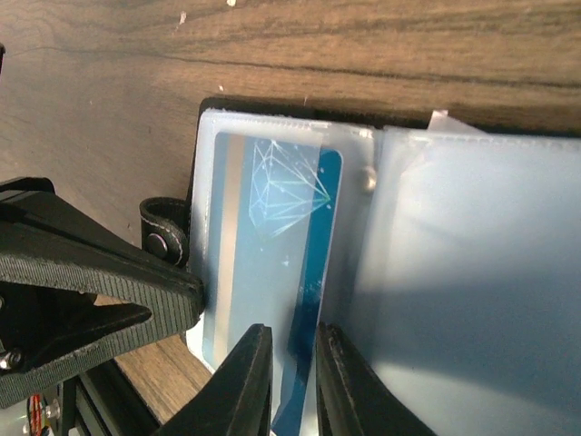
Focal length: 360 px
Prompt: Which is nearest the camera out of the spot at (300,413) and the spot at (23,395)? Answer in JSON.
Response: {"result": "spot at (300,413)"}

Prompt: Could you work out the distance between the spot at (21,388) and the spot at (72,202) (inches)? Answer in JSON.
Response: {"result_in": 6.7}

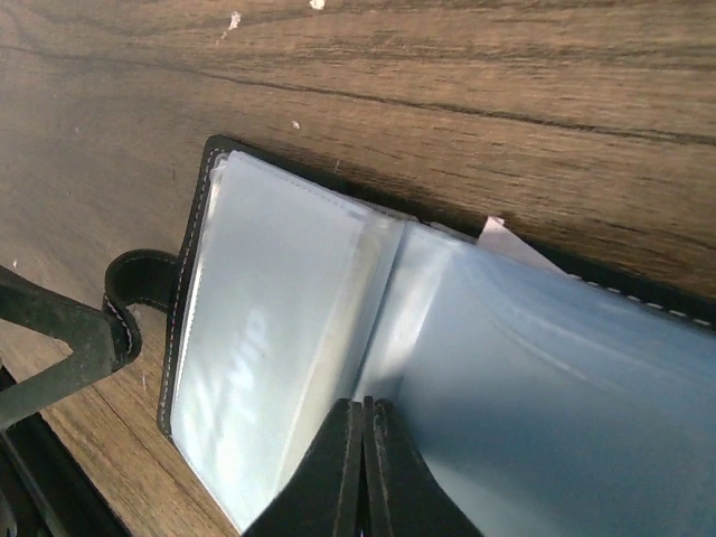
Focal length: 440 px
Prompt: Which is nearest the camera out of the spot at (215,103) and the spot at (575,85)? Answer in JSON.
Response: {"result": "spot at (575,85)"}

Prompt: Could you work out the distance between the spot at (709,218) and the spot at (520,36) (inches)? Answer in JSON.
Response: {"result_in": 1.8}

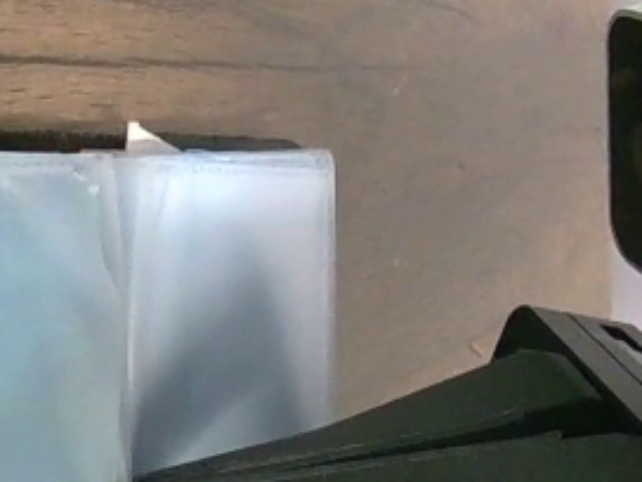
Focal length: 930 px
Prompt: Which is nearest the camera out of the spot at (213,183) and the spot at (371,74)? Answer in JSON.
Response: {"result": "spot at (213,183)"}

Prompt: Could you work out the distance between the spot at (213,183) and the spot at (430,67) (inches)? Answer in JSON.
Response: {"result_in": 6.4}

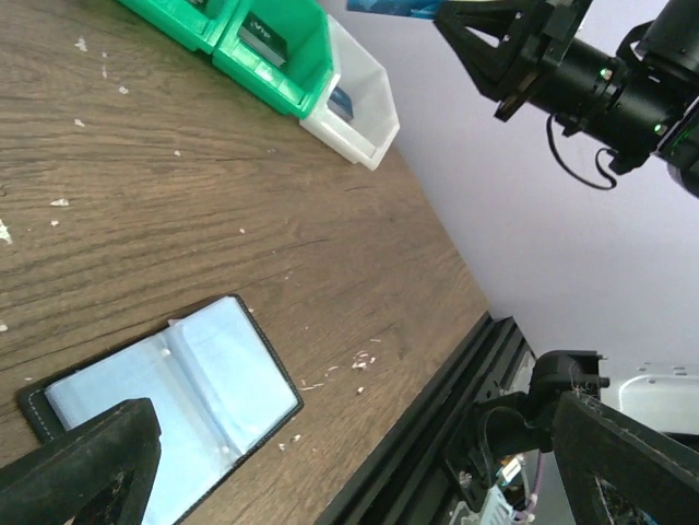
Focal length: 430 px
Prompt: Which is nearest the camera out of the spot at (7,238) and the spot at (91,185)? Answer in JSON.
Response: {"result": "spot at (7,238)"}

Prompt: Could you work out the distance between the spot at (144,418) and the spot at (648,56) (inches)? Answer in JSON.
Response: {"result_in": 15.8}

